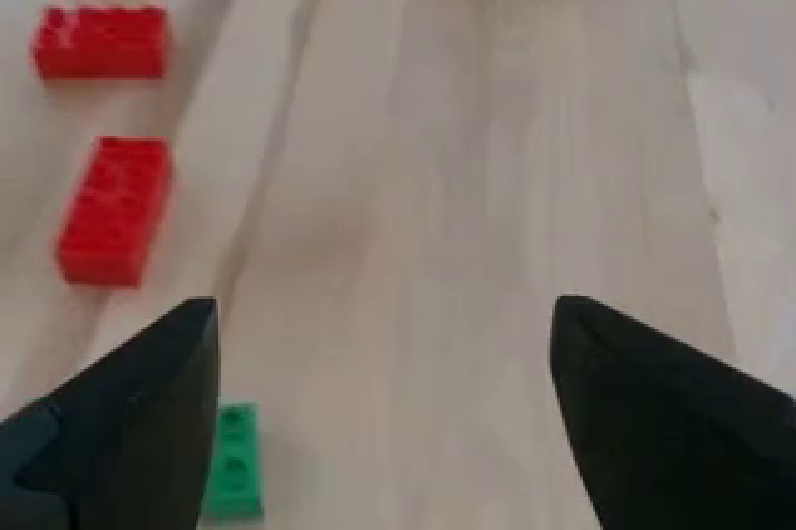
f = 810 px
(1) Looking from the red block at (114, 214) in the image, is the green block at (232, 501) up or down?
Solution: down
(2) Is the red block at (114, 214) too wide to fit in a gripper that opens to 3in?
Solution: no
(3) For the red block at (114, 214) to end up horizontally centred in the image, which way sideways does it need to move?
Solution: right
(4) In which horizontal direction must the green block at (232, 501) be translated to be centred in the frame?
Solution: right
